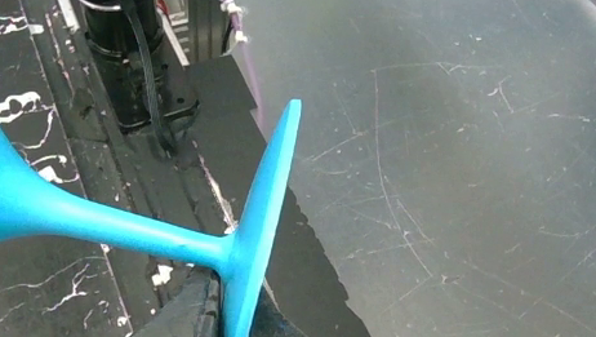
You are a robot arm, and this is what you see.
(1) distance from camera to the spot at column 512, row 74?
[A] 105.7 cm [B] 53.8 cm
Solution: [B]
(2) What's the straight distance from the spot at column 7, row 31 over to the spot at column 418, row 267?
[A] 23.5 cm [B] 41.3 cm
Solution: [B]
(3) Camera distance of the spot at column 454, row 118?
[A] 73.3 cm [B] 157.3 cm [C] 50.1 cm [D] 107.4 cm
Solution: [C]
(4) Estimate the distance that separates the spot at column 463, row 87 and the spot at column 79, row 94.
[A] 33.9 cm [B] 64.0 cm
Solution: [A]
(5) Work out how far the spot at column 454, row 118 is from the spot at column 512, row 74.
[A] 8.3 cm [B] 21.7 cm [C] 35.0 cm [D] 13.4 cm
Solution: [A]
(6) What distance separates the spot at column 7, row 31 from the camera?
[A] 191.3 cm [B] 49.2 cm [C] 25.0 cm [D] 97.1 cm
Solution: [B]
